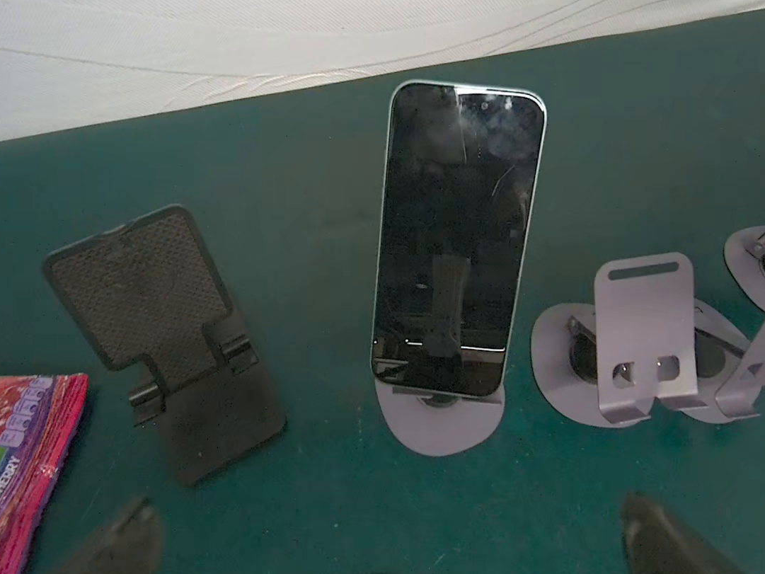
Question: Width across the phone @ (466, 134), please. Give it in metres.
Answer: Around 0.070 m.

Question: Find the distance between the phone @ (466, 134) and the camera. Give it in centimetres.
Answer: Around 21.8 cm.

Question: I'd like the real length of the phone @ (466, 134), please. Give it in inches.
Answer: Around 5.8 in.

